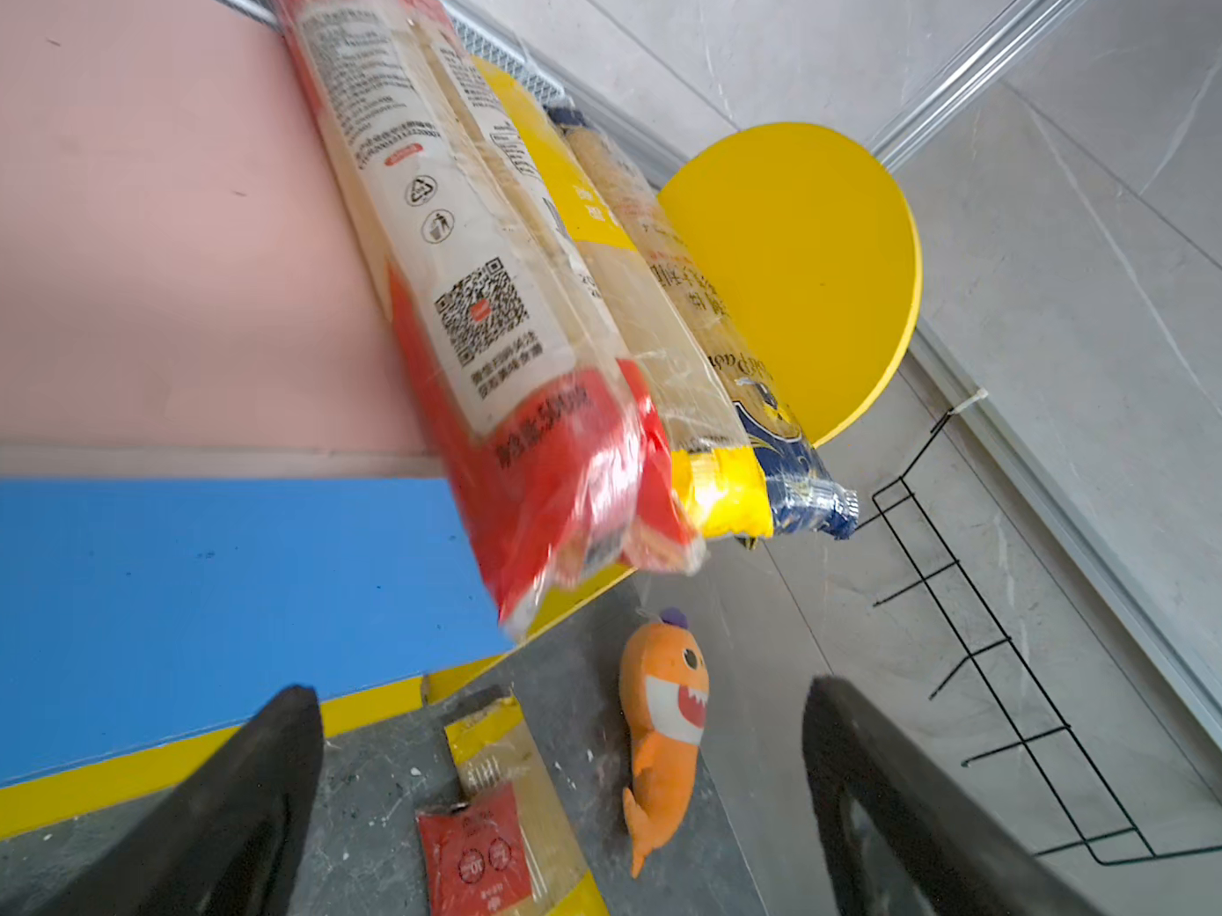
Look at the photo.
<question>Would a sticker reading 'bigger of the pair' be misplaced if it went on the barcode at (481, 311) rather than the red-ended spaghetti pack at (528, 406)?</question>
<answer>yes</answer>
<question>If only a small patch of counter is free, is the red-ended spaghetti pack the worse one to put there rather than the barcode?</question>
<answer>yes</answer>
